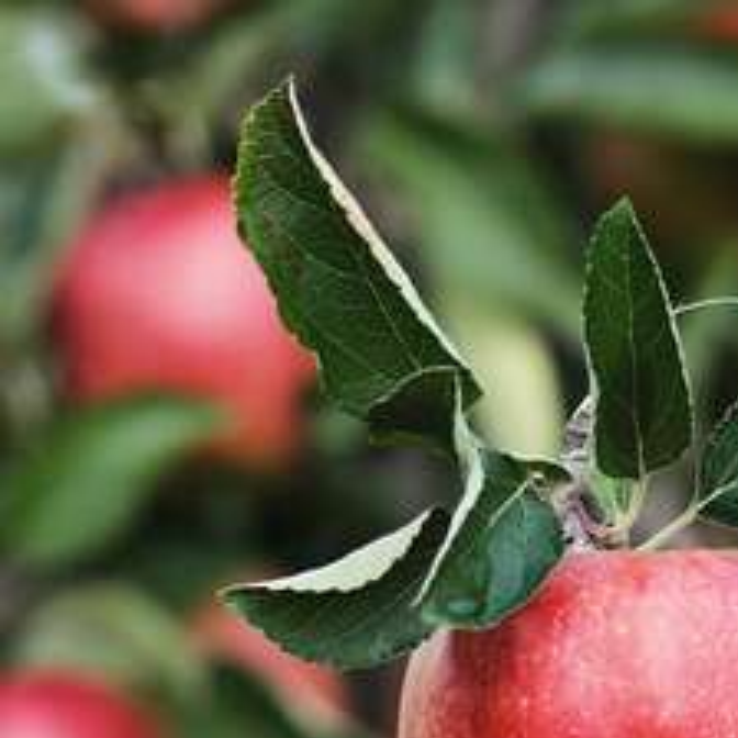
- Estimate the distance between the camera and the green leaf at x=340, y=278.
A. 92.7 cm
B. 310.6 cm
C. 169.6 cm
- A.
